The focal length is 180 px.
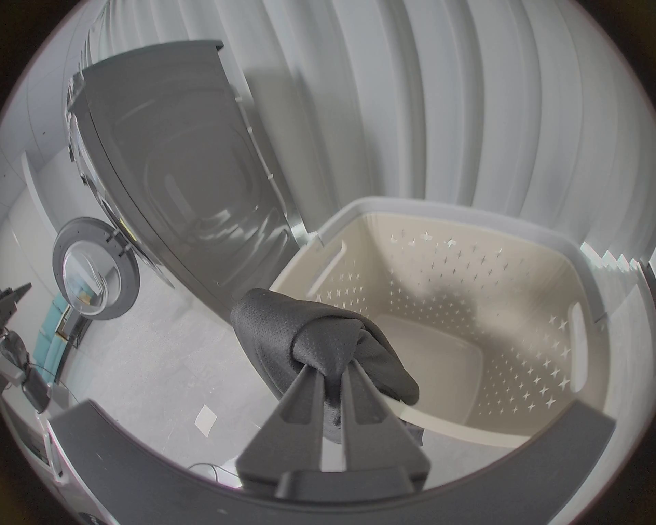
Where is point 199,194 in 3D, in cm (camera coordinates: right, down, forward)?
(-28.4, -14.6, 32.2)

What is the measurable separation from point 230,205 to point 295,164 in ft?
1.13

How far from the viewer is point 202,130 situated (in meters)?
0.29

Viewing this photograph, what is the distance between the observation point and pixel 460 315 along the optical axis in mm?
327

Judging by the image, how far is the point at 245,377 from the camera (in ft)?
1.50

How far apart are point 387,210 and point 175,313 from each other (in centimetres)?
110.5

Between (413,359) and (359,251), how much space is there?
31.1 centimetres

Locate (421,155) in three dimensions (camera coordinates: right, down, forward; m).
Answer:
(0.292, -0.337, 0.470)

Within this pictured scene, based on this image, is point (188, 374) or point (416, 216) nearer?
point (416, 216)

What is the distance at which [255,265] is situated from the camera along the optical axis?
19.67 inches

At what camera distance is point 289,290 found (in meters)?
0.21

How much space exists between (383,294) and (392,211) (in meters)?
0.24

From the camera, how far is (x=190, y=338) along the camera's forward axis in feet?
2.02

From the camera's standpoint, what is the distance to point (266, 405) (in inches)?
15.36

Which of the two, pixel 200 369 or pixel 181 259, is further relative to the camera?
pixel 200 369

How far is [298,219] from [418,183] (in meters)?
0.51

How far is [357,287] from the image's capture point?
363 millimetres

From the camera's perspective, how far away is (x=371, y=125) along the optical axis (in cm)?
47.4

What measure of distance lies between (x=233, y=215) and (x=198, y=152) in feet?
0.57

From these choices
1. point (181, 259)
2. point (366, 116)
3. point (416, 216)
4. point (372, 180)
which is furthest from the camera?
point (372, 180)

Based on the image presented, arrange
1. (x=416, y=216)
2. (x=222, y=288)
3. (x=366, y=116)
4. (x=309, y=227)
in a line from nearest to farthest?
(x=416, y=216)
(x=222, y=288)
(x=366, y=116)
(x=309, y=227)

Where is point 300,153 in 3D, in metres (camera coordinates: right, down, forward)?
(-0.107, -0.406, 0.602)

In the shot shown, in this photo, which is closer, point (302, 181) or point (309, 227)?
point (302, 181)
